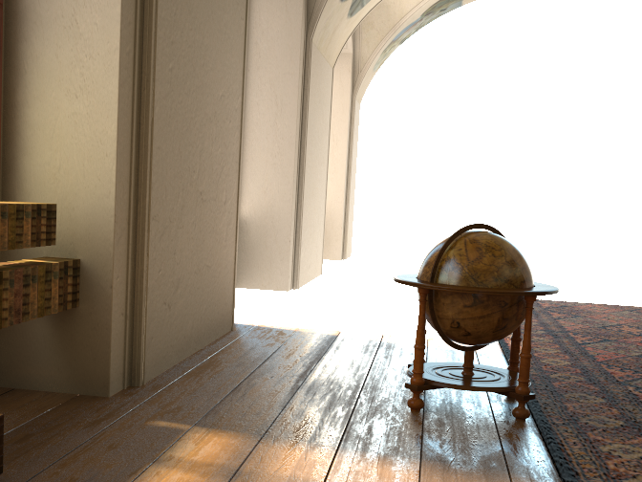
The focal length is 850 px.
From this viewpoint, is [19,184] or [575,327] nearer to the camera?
[19,184]

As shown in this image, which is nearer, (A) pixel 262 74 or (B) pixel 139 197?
(B) pixel 139 197

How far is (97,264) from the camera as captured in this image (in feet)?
20.5

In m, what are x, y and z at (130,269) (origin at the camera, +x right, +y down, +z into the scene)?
(-1.49, 0.22, 6.59)

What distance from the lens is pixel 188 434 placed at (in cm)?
543

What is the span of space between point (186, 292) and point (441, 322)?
8.43 feet

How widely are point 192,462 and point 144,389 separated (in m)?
1.84

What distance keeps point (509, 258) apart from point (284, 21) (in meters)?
8.58

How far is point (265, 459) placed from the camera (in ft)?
16.4

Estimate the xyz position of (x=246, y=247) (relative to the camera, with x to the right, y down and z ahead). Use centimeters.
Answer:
(-126, 11, 1414)

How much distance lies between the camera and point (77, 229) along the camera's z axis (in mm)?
6255

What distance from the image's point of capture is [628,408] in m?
6.82

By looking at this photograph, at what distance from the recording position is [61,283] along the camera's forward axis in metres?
5.96

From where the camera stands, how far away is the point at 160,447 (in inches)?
202

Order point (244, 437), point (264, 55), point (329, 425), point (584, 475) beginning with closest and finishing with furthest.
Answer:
point (584, 475)
point (244, 437)
point (329, 425)
point (264, 55)

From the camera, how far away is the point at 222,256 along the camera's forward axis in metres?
9.12

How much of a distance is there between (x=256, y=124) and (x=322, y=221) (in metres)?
3.67

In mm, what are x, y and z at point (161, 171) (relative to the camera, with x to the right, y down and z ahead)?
(-1307, -567, 6954)

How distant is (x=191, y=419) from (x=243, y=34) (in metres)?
5.10

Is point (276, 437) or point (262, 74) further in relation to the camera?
point (262, 74)

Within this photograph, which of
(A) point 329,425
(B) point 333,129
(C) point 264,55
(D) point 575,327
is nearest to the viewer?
(A) point 329,425

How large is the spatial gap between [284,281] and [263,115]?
109 inches

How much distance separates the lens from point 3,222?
5102mm
